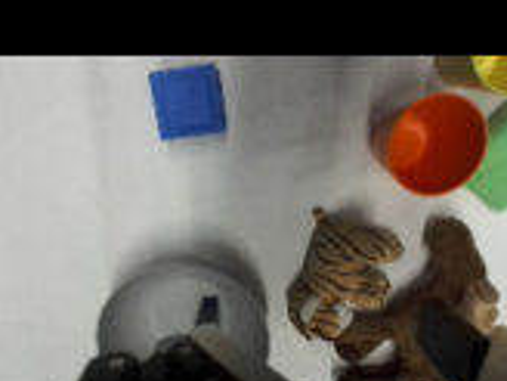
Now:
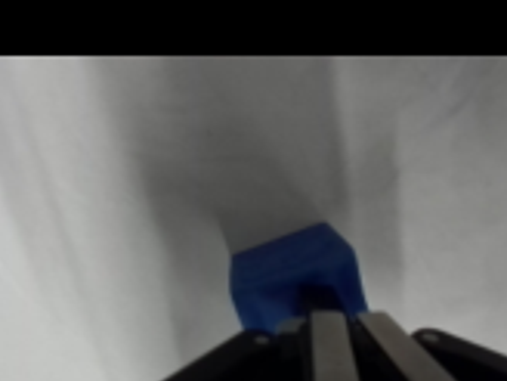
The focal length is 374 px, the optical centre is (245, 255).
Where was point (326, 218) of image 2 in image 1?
[217, 69]
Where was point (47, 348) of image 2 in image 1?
[47, 113]
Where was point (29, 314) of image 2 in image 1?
[41, 88]
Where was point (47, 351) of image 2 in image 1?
[47, 115]
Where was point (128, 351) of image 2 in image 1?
[93, 126]
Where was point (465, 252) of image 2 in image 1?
[292, 109]
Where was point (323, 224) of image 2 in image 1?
[214, 71]
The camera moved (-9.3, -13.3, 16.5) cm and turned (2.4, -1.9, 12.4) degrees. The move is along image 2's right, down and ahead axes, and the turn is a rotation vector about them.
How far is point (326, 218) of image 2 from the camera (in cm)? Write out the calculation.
Match in image 1: (217, 69)
Lens distortion: small
With the camera's turn undone = (217, 69) rotated by (-2.4, 1.9, -12.4) degrees = (193, 97)
Disparity in x = 193 - 326 = -133 px
Pixels from centre = 193 - 245 = -52 px
Depth = (focal length · move right - pixels from centre · move ahead) / disparity = (374 · (-9.3) - (-52) · 16.5) / (-133) = (-3478.2 - (-858)) / (-133) = -2620.2 / (-133) = 19.7 cm
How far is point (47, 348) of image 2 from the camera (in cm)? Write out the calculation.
Match in image 1: (47, 113)
Lens distortion: small
With the camera's turn undone = (47, 113) rotated by (-2.4, 1.9, -12.4) degrees = (42, 176)
Disparity in y = 176 - 348 = -172 px
Pixels from centre = 176 - 255 = -79 px
Depth = (focal length · move down - pixels from centre · move ahead) / disparity = (374 · (-13.3) - (-79) · 16.5) / (-172) = (-4974.2 - (-1303.5)) / (-172) = -3670.7 / (-172) = 21.3 cm
